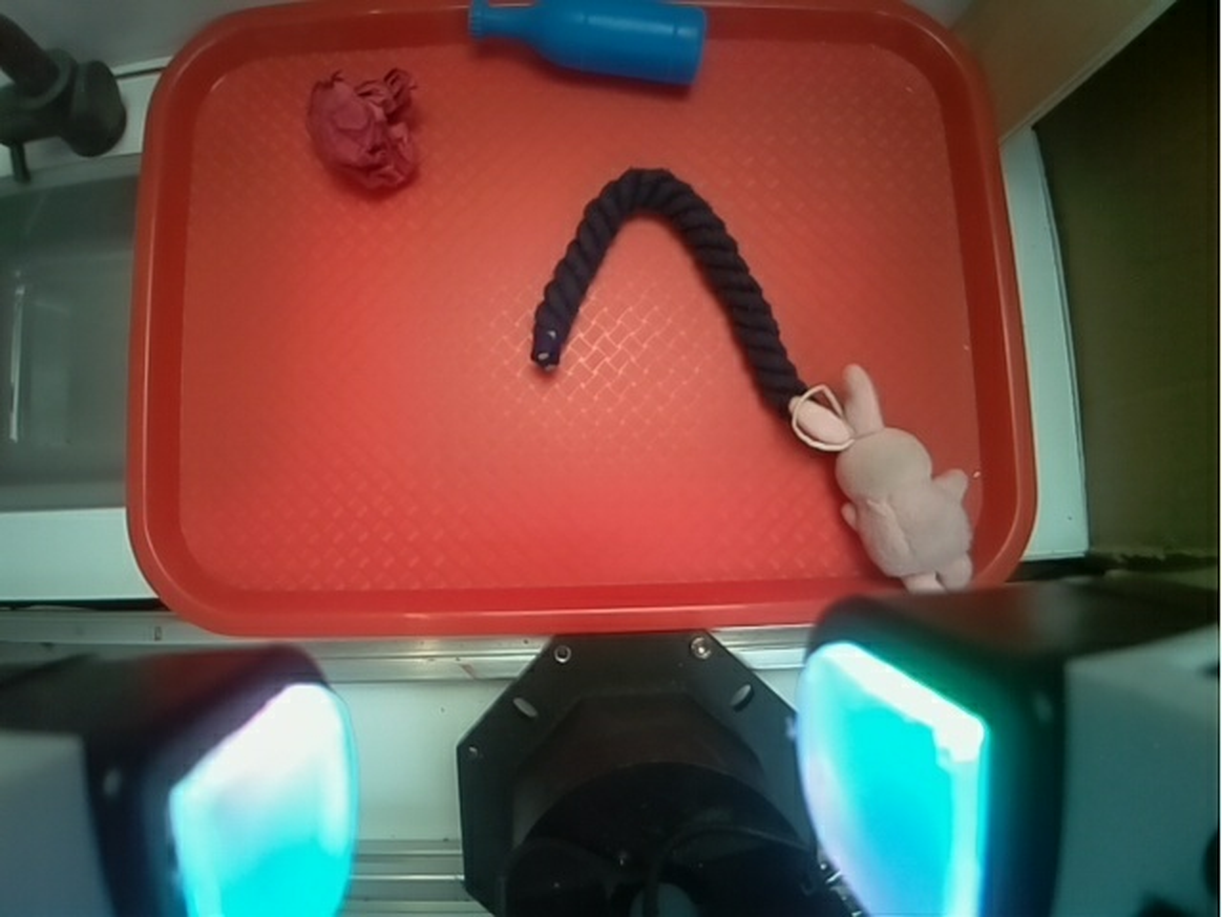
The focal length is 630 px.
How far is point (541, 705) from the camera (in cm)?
28.3
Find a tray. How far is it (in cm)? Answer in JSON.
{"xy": [358, 463], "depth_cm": 31.2}
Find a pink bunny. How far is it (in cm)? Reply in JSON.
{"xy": [905, 514], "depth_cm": 28.5}
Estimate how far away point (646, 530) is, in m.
0.310
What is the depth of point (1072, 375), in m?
0.335
